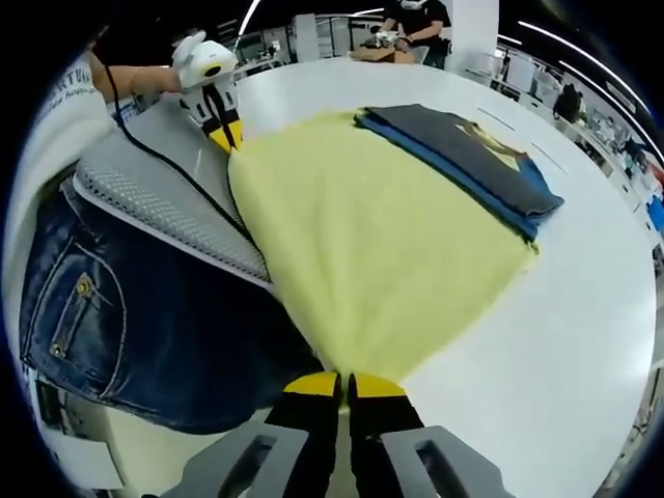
depth of point [174, 199]
Answer:
4.2 inches
What's the additional depth of point [299, 87] compared with point [323, 160]?
Answer:
10.5 inches
What's the range from the camera to point [191, 223]?
Answer:
4.3 inches
Point [307, 320] is how far from the camera?
Answer:
5.1 inches
